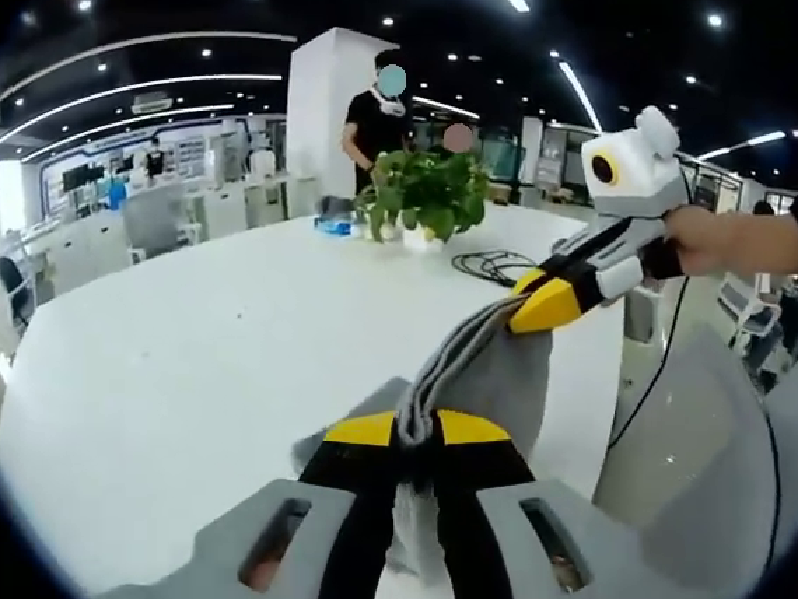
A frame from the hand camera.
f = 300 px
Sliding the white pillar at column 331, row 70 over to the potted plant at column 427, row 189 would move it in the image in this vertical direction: down.
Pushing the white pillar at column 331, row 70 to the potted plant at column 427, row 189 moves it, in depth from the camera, closer
